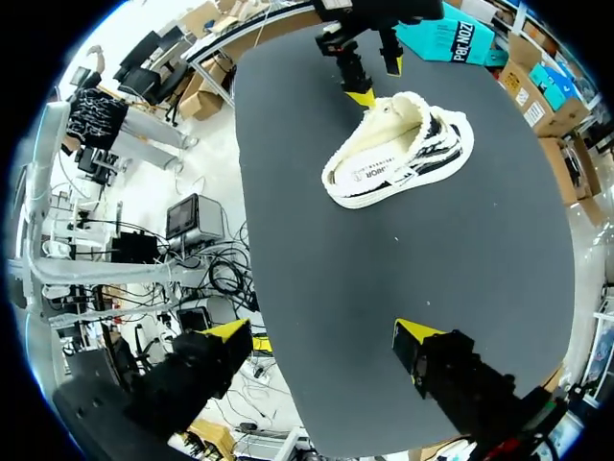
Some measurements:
What's the camera's distance to the spot at pixel (x=202, y=304)? (in inches)
Roughly 33.1 inches from the viewpoint.
How far is the spot at pixel (x=431, y=168) from where the picture was taken? (in inches)
About 9.1 inches from the camera.
How far does the camera sit from the spot at pixel (x=312, y=116)? (in inches)
It's about 12.5 inches away.
Distance from camera to the spot at pixel (x=474, y=265): does it exceed 16 inches? Return a boolean.
false
The spot at pixel (x=389, y=397) — depth? (in inches)
I'd say 9.7 inches.
For the log: distance between the spot at pixel (x=334, y=351) and the spot at pixel (x=474, y=265)? (in inches)
Approximately 9.9 inches.
